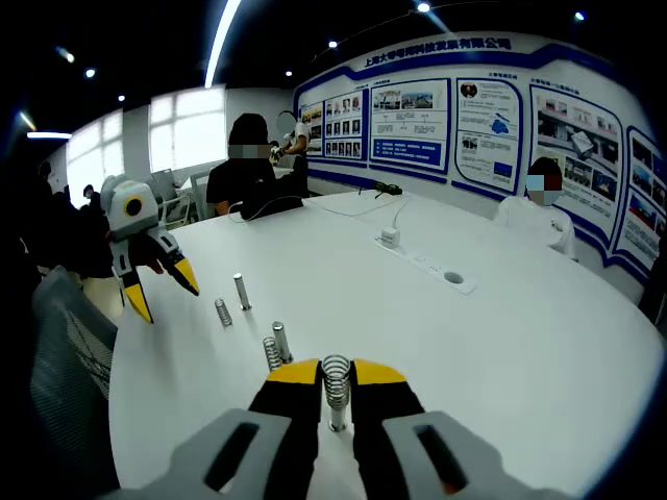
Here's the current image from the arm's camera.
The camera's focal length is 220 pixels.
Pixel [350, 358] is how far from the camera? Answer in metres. approximately 0.23 metres
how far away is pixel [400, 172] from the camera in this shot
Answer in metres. approximately 2.41 metres
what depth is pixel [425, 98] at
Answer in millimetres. approximately 1733 millimetres
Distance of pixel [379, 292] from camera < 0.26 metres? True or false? false
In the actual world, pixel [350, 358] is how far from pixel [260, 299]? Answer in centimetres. approximately 17 centimetres
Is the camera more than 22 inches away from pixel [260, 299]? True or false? false
